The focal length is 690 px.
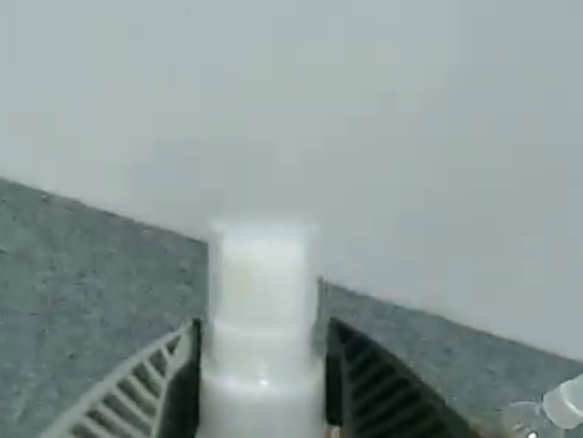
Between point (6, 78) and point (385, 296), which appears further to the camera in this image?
point (385, 296)

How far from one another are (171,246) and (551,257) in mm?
338

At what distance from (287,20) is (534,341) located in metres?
0.40

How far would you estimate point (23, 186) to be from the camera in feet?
1.94

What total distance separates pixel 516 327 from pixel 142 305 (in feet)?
1.17

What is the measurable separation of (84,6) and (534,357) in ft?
1.71

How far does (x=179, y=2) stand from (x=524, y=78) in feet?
0.82

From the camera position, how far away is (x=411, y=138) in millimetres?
533

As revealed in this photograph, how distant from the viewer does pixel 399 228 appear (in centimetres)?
58.4

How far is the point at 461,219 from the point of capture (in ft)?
1.90

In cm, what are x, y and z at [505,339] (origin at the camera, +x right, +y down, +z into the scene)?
(21.2, 11.9, 67.2)

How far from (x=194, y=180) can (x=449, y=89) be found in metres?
0.21

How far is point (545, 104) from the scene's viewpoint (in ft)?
1.70

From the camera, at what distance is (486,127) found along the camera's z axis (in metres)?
0.53

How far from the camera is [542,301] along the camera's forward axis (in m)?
0.64

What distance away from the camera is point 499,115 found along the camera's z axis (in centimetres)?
52.3

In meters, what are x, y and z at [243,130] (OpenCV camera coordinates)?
(-0.036, -0.067, 0.528)

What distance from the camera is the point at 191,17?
47.6cm

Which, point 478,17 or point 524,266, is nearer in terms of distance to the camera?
point 478,17

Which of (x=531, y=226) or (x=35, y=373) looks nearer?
(x=35, y=373)

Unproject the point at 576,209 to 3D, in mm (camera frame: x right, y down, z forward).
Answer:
(238, -7, 576)
